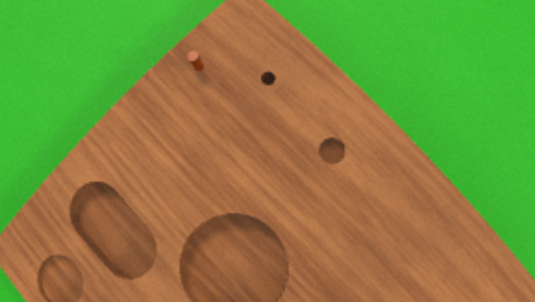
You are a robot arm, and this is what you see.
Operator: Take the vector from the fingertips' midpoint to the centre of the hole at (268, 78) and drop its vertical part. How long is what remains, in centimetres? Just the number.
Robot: 9
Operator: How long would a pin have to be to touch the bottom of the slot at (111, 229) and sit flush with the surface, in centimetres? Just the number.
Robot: 1
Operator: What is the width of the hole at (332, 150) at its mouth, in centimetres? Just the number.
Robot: 1
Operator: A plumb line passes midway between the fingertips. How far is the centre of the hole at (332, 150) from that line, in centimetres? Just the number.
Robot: 7
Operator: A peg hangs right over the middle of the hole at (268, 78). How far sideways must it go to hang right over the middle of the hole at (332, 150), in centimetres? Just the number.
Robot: 4
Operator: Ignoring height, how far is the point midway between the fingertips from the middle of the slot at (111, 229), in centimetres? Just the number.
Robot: 7
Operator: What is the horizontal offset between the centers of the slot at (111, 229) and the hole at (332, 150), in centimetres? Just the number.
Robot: 10
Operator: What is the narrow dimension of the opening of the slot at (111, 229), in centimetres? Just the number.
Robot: 3
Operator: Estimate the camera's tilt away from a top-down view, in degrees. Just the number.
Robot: 9
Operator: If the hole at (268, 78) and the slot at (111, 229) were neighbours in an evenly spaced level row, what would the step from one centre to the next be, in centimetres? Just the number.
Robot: 9
